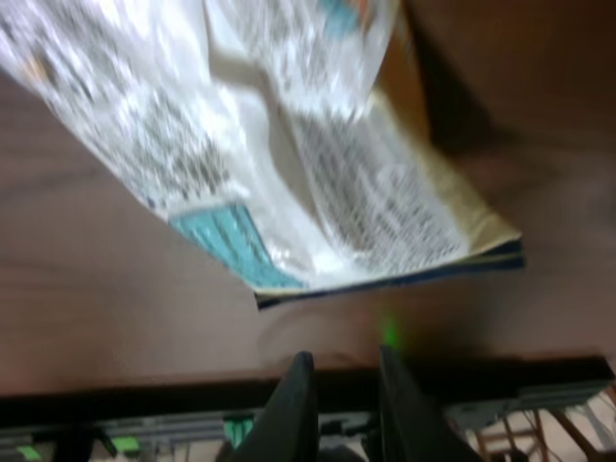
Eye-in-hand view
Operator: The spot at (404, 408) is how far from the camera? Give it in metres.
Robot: 0.06 m
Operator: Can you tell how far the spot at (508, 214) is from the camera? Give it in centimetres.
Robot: 22 cm
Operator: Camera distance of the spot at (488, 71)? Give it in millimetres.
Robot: 159 mm
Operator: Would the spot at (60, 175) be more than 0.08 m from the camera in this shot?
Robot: yep
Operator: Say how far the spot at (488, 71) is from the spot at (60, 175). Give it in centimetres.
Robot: 18 cm
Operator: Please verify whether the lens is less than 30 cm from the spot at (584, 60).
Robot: yep
